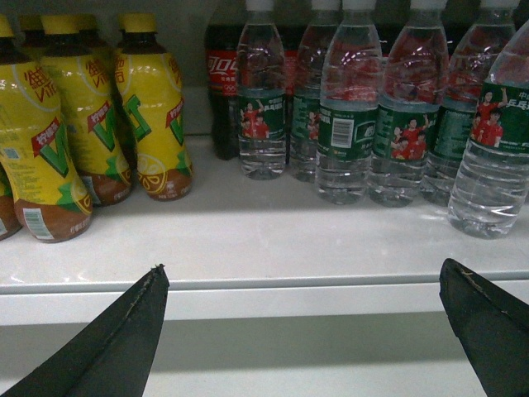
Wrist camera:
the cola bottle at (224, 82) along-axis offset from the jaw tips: 15.8 inches.
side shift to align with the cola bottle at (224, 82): 2.8 inches left.
